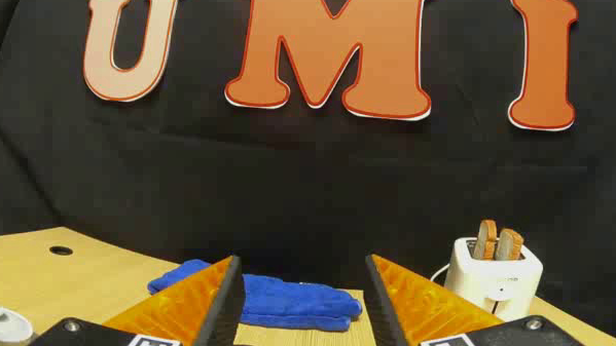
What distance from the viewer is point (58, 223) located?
2.258 feet

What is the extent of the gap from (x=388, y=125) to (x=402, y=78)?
0.09m

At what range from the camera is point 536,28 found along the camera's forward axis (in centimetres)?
42.8

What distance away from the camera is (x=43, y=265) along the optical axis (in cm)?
46.9

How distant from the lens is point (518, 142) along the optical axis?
475 mm

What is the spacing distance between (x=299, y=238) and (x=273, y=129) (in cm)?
22.5

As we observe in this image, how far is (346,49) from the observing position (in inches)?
19.86

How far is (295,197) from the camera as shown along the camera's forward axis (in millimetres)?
569

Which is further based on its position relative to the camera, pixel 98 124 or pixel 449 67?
pixel 98 124

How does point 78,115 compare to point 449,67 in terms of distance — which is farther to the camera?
point 78,115

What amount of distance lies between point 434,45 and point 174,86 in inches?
18.91

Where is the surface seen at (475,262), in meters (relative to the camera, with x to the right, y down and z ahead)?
(0.221, 0.145, 0.389)

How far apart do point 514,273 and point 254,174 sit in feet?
1.47

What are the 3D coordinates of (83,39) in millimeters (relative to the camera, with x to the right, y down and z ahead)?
(-544, -336, 595)

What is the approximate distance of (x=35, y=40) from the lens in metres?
0.61

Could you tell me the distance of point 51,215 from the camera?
26.54 inches

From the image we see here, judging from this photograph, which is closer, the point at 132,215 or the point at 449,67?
the point at 449,67

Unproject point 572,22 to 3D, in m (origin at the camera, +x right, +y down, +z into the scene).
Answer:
(0.504, -0.286, 0.404)

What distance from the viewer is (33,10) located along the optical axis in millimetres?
624

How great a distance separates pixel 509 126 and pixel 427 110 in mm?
151

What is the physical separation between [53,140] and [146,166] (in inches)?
12.82
